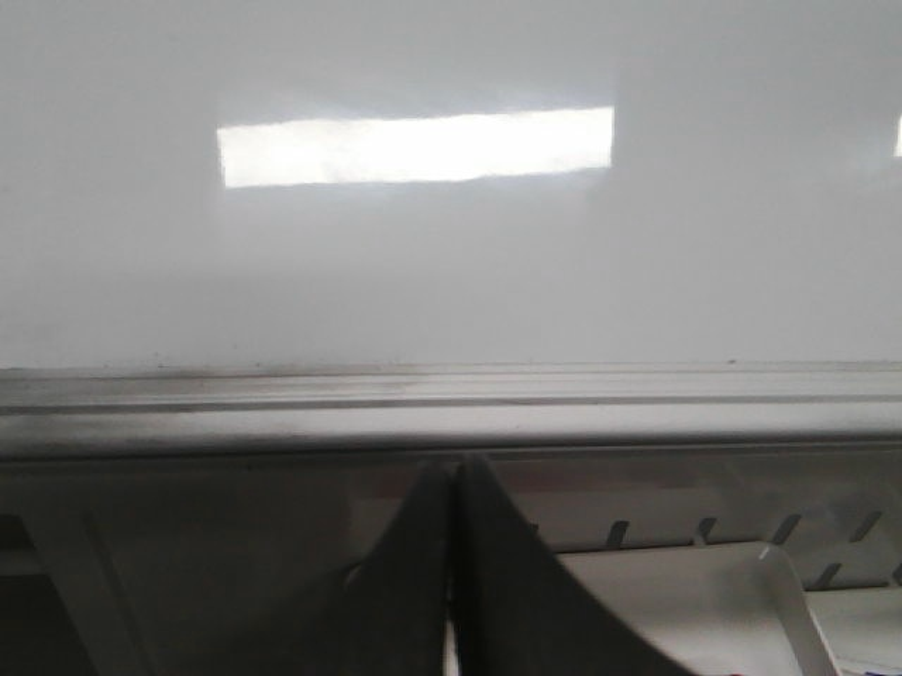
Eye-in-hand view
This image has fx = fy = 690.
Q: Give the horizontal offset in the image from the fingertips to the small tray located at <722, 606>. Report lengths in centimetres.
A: right: 12.5
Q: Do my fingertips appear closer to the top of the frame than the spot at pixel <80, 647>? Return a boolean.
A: true
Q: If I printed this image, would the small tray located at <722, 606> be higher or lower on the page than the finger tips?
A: lower
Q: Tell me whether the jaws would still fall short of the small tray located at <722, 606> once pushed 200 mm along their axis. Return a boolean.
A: false
